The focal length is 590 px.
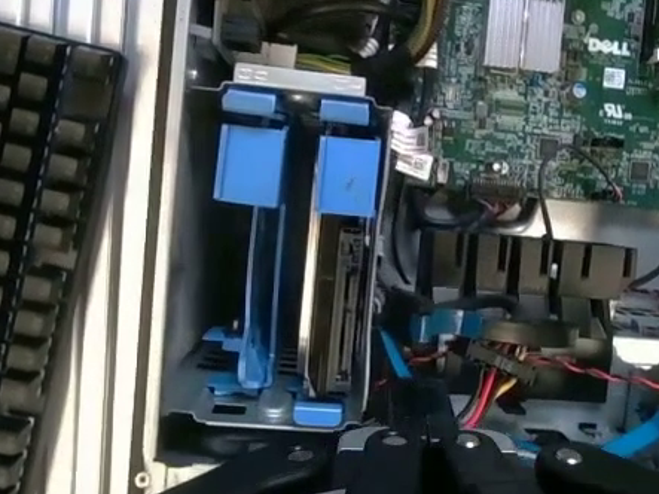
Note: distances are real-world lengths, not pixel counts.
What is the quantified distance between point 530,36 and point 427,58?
8.3cm

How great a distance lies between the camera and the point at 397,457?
10.4cm

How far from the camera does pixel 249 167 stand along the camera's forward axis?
0.200 metres

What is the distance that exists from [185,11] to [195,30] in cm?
1.8

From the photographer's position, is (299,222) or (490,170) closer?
(299,222)

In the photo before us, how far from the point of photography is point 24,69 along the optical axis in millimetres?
321

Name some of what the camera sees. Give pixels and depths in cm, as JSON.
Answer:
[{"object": "drive cage", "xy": [289, 79], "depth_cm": 19.7}, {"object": "disk", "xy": [333, 301], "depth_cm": 21.2}]

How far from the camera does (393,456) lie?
0.342ft

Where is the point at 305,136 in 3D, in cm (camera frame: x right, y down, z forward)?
(-0.9, -4.2, 22.3)

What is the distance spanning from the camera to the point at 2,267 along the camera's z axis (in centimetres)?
32.7

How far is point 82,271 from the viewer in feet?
1.165

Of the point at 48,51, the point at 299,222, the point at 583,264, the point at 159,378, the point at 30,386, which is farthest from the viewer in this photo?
the point at 30,386

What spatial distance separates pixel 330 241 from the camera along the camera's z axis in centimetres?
21.1

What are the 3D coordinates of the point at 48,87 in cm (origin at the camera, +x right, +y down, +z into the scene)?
(-15.1, -8.6, 32.1)

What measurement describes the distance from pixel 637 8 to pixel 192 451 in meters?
0.336

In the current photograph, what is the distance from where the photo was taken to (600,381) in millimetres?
268

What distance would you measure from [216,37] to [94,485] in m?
0.296
